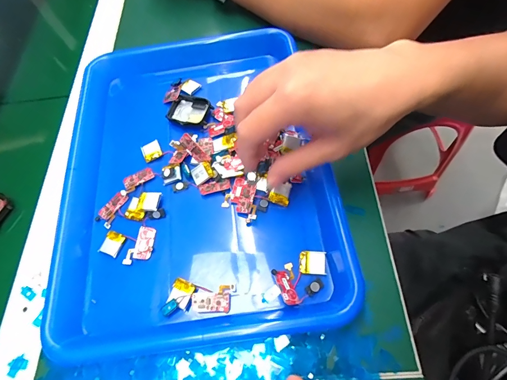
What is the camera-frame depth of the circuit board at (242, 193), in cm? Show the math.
Edge pixels: (245, 177), (236, 211)
Real size across the line of sight ≈ 3.4 cm
Size in pixels = sqrt((245 - 236)^2 + (211 - 177)^2) = 35 px
Focal length ≈ 310 px
Depth = focal length * real size / size in pixels = 310 * 3.4 / 35 = 30.1 cm
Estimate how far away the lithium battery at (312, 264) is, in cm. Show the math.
Edge pixels: (299, 263), (325, 263)
Real size across the line of sight ≈ 2.3 cm
Size in pixels = 325 - 299 = 26 px
Depth = focal length * real size / size in pixels = 310 * 2.3 / 26 = 27.4 cm
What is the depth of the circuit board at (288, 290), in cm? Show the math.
Edge pixels: (279, 270), (294, 305)
Real size across the line of sight ≈ 3.1 cm
Size in pixels = sqrt((294 - 279)^2 + (305 - 270)^2) = 38 px
Depth = focal length * real size / size in pixels = 310 * 3.1 / 38 = 25.3 cm
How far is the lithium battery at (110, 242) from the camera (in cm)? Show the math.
Edge pixels: (118, 232), (107, 254)
Real size across the line of sight ≈ 2.3 cm
Size in pixels = sqrt((118 - 107)^2 + (254 - 232)^2) = 25 px
Depth = focal length * real size / size in pixels = 310 * 2.3 / 25 = 28.5 cm
